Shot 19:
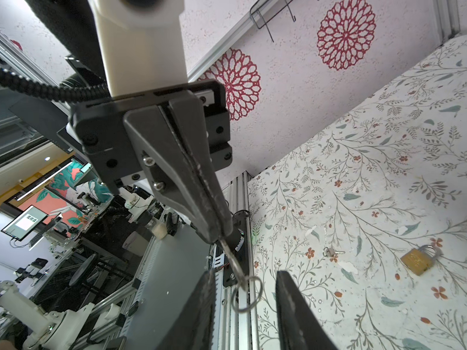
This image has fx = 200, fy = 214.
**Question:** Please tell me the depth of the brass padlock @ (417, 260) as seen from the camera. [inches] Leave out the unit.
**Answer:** 9.7

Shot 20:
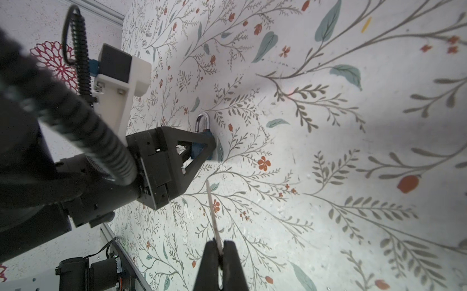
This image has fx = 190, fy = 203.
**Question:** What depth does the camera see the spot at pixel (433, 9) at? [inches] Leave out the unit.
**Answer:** 4.6

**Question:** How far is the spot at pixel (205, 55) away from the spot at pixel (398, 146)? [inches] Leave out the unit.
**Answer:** 9.7

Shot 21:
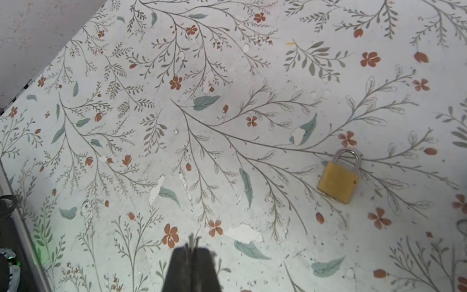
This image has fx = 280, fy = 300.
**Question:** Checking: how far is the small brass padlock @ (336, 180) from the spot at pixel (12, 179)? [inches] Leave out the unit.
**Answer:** 16.0

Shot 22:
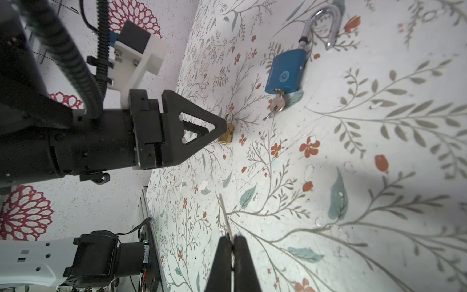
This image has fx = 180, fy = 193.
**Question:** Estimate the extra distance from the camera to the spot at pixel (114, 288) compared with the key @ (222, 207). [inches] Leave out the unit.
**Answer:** 16.4

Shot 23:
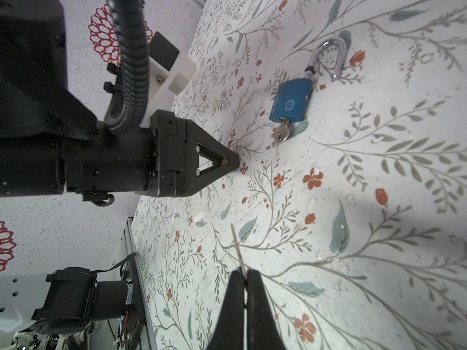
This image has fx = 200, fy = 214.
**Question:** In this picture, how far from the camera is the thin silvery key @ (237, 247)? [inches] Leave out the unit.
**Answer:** 7.5

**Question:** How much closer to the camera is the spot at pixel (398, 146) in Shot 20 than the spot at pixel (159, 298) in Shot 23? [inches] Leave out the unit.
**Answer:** 8.1

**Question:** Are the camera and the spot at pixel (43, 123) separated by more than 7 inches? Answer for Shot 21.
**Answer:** Yes.

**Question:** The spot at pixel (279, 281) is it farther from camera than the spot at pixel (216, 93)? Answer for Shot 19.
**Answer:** No.

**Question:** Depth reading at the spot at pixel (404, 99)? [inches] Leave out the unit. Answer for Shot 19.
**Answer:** 17.9

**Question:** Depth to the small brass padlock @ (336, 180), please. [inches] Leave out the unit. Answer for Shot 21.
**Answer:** 9.8

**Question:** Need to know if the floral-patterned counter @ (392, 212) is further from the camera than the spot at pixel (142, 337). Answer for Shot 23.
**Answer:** No.

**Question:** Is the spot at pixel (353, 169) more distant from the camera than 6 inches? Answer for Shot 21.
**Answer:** Yes.

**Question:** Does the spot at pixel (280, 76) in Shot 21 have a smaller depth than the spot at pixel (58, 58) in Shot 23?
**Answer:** No.

